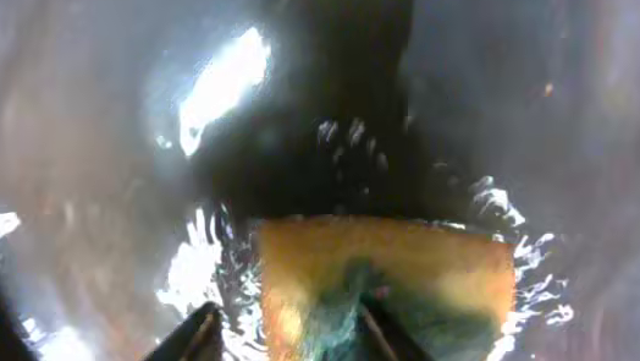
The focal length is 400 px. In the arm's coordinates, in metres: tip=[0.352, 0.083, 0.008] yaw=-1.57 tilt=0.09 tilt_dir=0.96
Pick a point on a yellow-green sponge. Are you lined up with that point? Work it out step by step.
Yellow-green sponge: at (389, 284)
Going straight down, the gripper lands at: (286, 324)
Error right in the image ≈ 0.021 m
Error up in the image ≈ 0.020 m
Image right, in the arm's axes = (cos(yaw), sin(yaw)) = (cos(-1.57), sin(-1.57)) = (0.001, -1.000)
Image up, in the arm's axes = (-sin(yaw), cos(yaw)) = (1.000, 0.001)
Move = error right × image right + error up × image up = 0.021 × (0.001, -1.000) + 0.020 × (1.000, 0.001) = (0.020, -0.021) m
New position = tip + move = (0.352, 0.083) + (0.020, -0.021) = (0.372, 0.062) m
Length of the move = √(0.020² + (-0.021)²) = 0.029 m
Lined up (within 0.02 m)? 0.029 ≥ 0.02, so no
